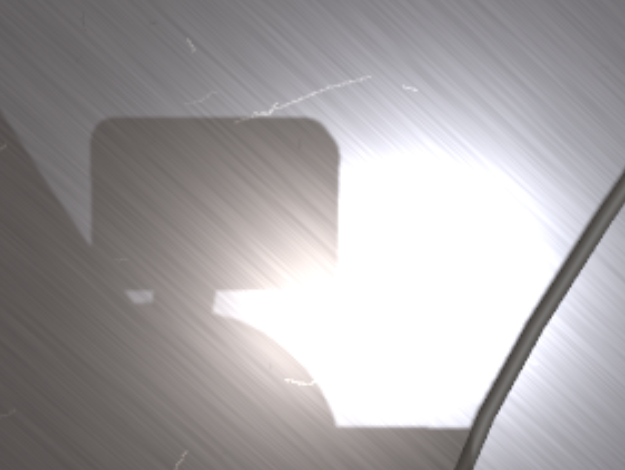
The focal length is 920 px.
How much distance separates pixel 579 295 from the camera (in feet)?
0.83

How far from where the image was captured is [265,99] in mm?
257

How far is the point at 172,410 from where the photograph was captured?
256 mm

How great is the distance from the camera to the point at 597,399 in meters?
0.25

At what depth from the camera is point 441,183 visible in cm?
25.5
